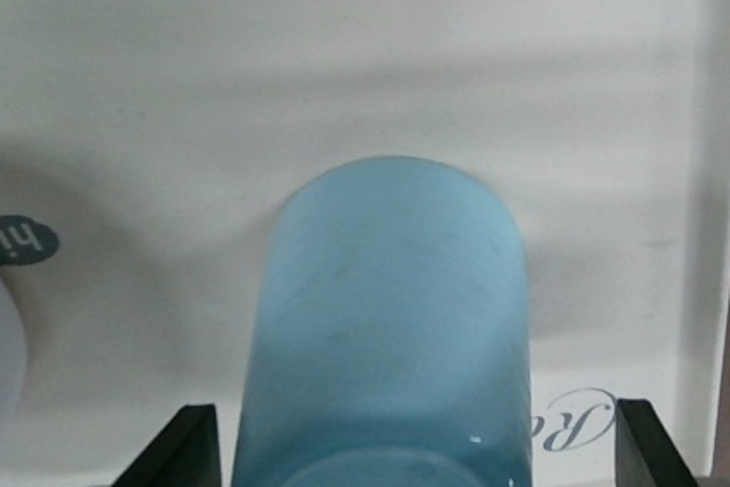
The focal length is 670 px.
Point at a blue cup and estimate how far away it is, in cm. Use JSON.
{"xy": [383, 370], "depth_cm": 12.0}
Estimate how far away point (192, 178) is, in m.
0.179
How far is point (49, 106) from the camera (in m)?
0.168
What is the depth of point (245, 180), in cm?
18.0
